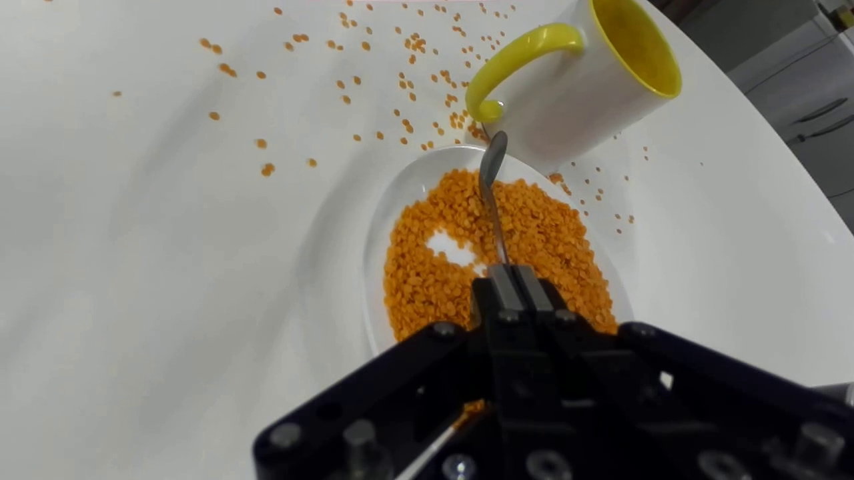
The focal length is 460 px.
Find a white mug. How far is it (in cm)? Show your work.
Location: (558, 111)
Edges: (489, 133), (659, 28)
Size in pixels = sqrt((659 - 489)^2 + (133 - 28)^2) = 200 px
Physical size: about 12.3 cm
Distance = focal length * physical size / size in pixels = 460 * 12.3 / 200 = 28.3 cm
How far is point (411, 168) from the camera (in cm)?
23.9
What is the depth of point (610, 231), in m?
0.343
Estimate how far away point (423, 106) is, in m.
0.287
